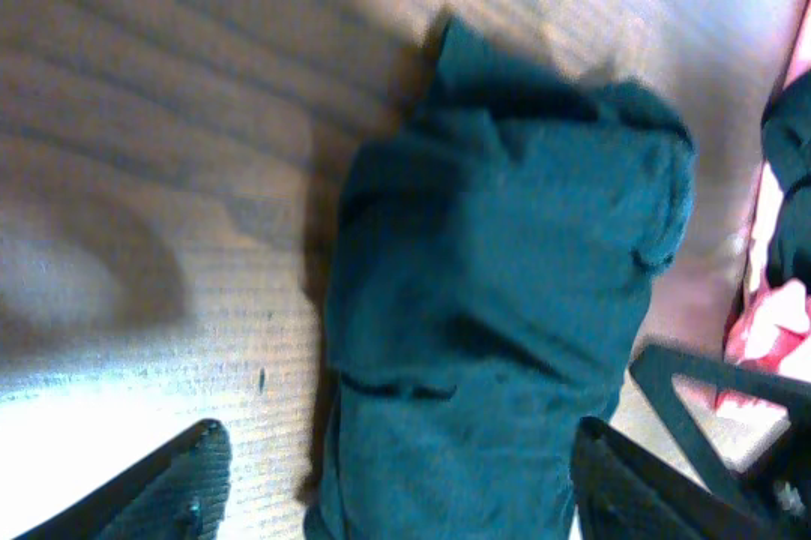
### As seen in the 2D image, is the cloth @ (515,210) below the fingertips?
No.

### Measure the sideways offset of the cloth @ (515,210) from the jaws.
36 millimeters to the right.

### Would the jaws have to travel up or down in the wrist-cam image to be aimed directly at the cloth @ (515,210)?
Up.

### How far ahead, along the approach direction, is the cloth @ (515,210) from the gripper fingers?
About 62 millimeters.

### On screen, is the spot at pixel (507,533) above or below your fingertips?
Below.

